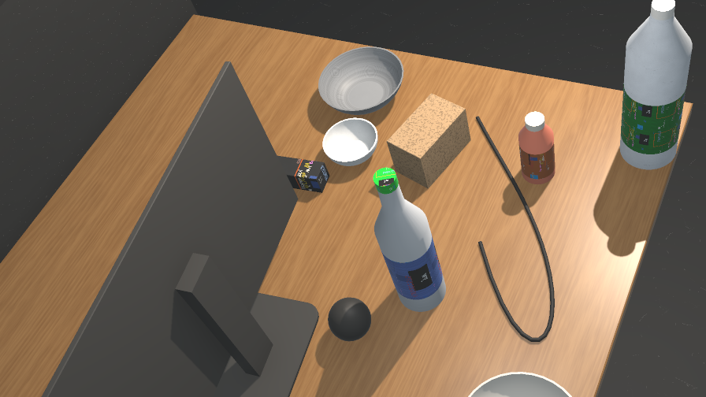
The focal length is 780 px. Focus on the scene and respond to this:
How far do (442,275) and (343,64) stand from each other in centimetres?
52.7

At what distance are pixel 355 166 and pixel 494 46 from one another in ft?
5.126

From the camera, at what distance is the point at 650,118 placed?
117.6cm

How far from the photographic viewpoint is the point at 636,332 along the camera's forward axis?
2086mm

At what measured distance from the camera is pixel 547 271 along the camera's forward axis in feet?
3.950

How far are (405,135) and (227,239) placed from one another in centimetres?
37.7

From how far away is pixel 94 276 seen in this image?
55.54 inches

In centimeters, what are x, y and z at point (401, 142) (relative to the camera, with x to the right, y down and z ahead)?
(8.1, -9.3, 131.4)

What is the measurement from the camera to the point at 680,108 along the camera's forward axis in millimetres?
1175

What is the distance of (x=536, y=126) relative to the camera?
1.207 m

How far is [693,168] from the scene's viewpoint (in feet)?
7.668

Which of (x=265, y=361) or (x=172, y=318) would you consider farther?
(x=265, y=361)

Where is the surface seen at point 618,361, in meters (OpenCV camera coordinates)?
(0.696, 0.426, 2.053)

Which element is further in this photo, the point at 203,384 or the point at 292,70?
the point at 292,70

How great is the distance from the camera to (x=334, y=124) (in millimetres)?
1437

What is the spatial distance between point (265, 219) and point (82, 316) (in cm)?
40.8
